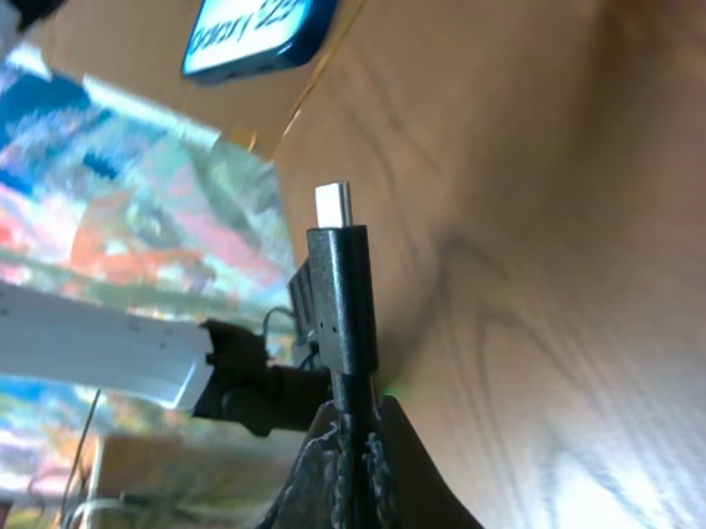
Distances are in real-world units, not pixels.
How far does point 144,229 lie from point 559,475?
871 millimetres

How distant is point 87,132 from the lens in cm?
79.3

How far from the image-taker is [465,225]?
1.433 ft

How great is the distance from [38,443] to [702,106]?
5.250 feet

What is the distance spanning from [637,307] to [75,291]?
1.058 meters

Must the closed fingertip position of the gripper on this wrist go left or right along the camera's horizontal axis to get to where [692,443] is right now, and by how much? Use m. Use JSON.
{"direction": "right", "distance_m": 0.181}

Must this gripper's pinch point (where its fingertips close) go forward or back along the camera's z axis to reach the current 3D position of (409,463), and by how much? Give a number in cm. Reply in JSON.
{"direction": "back", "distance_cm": 2.8}

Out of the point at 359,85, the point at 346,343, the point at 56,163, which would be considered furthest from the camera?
the point at 56,163

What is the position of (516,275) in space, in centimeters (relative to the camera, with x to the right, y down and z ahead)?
(12.9, 0.9, 37.6)

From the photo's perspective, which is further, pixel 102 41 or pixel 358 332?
pixel 102 41

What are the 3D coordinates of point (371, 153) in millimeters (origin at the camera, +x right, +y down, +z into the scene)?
(24, -142, 610)

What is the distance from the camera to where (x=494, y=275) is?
1.291 feet

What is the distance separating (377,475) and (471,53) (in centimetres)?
51.5

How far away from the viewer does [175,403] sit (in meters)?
0.384

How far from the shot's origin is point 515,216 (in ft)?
1.290

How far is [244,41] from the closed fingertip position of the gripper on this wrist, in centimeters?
10.5

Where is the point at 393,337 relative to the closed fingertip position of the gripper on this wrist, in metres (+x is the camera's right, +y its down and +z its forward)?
(0.041, 0.038, 0.380)

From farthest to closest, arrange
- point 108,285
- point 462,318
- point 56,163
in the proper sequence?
point 108,285 → point 56,163 → point 462,318

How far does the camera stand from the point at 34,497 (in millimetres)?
1417

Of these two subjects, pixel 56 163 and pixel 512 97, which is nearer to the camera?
pixel 512 97

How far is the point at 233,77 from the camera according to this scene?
0.455ft

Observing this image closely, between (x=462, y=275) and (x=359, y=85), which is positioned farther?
(x=359, y=85)

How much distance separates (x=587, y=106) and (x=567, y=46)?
0.230 ft

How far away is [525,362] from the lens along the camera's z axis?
1.142ft

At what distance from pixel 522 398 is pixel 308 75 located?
0.671m

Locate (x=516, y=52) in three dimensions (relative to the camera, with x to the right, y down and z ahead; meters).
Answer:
(0.153, -0.199, 0.445)

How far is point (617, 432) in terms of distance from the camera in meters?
0.284
